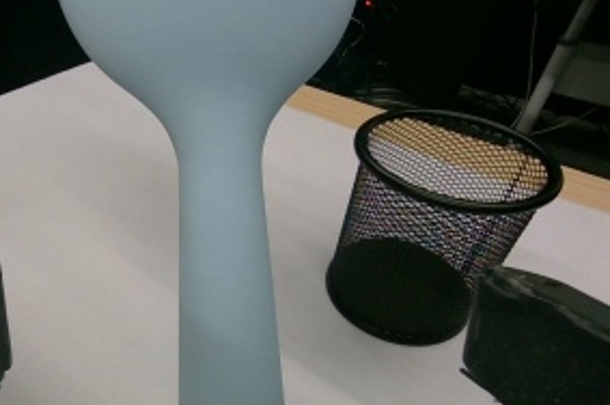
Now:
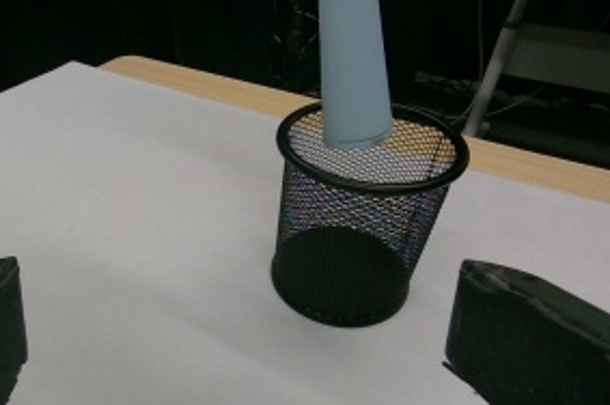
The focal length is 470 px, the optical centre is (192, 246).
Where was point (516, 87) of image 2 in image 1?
[564, 107]
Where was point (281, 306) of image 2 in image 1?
[336, 317]
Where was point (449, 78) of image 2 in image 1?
[494, 94]
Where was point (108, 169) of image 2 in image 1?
[159, 162]
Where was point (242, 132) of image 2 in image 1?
[295, 135]
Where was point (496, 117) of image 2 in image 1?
[540, 137]
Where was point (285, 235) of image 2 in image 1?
[346, 242]
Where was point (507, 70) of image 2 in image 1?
[558, 88]
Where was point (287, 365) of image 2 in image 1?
[340, 377]
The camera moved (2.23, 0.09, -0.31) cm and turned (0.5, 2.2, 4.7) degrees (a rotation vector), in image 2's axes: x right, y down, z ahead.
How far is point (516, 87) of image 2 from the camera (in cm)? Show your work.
In image 1: (564, 107)
Lens distortion: small
With the camera's turn undone = (564, 107) rotated by (-0.5, -2.2, -4.7) degrees = (523, 87)
Disparity in x = 523 − 516 = 7 px, too small to triangulate
Depth by eye ≈ 170.2 cm
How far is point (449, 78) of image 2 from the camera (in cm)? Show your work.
In image 1: (494, 94)
Lens distortion: small
With the camera's turn undone = (494, 94) rotated by (-0.5, -2.2, -4.7) degrees = (455, 79)
Disparity in x = 455 − 449 = 6 px, too small to triangulate
Depth by eye ≈ 180.5 cm
